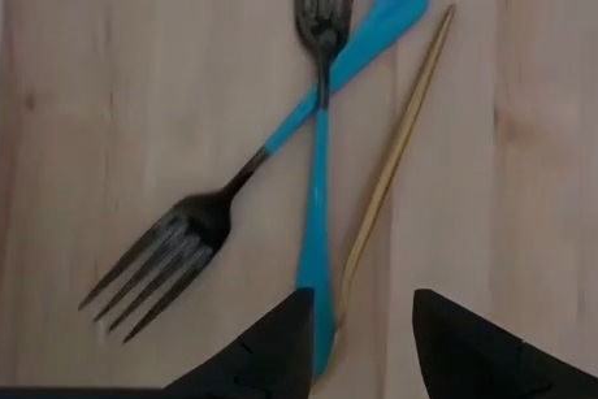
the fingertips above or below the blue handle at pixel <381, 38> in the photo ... below
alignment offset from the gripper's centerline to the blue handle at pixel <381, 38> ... right 1.0 centimeters, up 7.3 centimeters
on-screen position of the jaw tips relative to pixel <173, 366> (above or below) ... above
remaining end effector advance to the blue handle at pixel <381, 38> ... 8.9 centimeters
